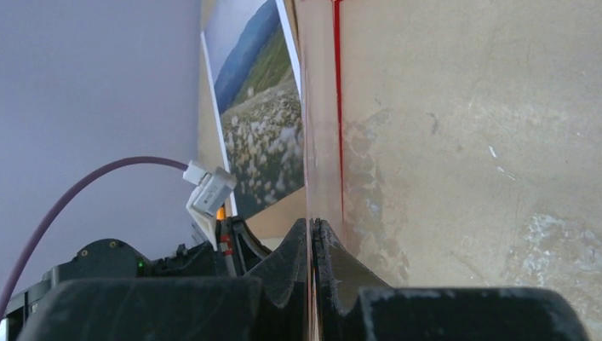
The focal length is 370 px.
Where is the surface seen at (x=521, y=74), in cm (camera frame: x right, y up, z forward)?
(14.6, 6.3, 23.4)

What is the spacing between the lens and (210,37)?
2.312 ft

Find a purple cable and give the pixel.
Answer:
(138, 159)

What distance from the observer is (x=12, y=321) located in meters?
0.36

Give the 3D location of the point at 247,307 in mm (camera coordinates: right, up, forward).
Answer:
(-5, -12, 34)

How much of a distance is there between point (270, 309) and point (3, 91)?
31.72 inches

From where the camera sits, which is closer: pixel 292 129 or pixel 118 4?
pixel 292 129

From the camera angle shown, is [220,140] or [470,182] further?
[220,140]

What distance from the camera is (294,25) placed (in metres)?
0.46

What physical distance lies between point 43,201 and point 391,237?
69.0cm

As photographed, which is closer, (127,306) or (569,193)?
(127,306)

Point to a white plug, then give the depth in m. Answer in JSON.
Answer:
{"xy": [208, 192], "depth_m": 0.350}

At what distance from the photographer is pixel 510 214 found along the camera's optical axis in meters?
0.25

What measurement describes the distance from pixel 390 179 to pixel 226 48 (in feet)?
1.41

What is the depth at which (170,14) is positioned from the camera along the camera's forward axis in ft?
2.46

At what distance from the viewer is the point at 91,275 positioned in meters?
0.30

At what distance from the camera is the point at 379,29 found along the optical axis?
1.118 feet

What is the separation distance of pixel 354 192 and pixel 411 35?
0.536 feet

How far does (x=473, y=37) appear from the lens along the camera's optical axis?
0.26 metres
